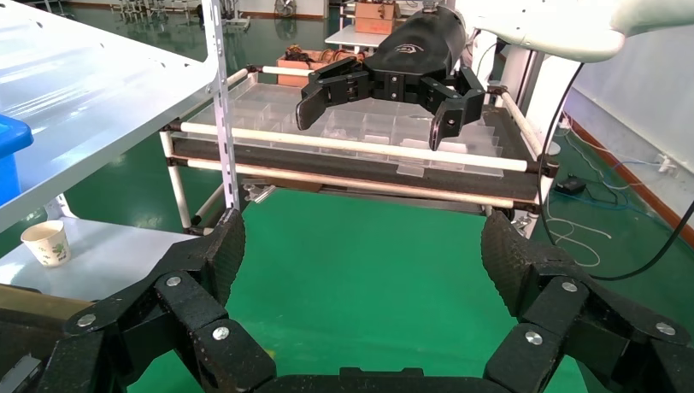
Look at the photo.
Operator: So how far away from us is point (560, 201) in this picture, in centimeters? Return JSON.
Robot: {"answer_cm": 239.3}
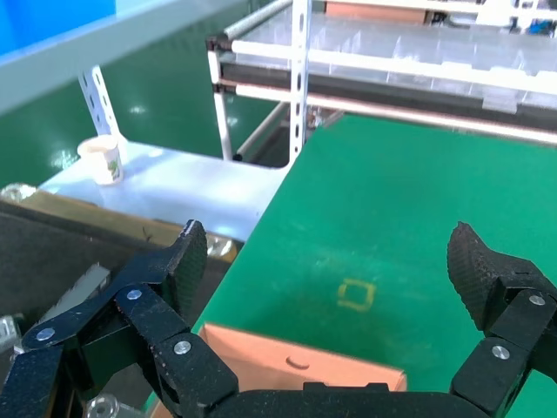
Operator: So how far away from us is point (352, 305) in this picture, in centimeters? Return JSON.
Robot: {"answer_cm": 41.0}
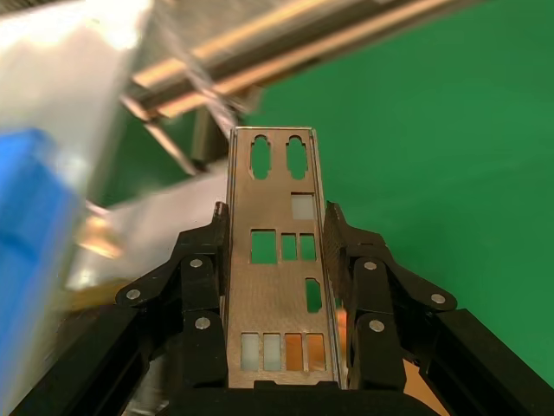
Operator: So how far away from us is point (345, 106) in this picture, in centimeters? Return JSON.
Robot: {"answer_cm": 67.4}
